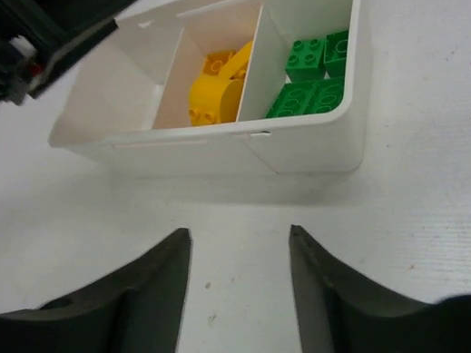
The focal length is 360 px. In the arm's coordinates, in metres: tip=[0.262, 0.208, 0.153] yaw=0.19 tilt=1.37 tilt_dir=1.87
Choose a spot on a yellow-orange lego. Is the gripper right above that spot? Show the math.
Yellow-orange lego: at (235, 68)
Going straight down, the gripper lands at: (333, 290)
Gap right in the picture ≈ -0.055 m
Gap up in the picture ≈ 0.198 m
Picture right, in the arm's axes = (cos(yaw), sin(yaw)) = (cos(0.19), sin(0.19)) = (0.982, 0.189)
Picture up, in the arm's axes = (-sin(yaw), cos(yaw)) = (-0.189, 0.982)
Move = gap right × picture right + gap up × picture up = -0.055 × (0.982, 0.189) + 0.198 × (-0.189, 0.982) = (-0.091, 0.184) m
Goal = tip + move = (0.262, 0.208) + (-0.091, 0.184) = (0.171, 0.392) m
Length of the move = √((-0.091)² + 0.184²) = 0.205 m
Lined up (within 0.02 m)? 0.205 ≥ 0.02, so no
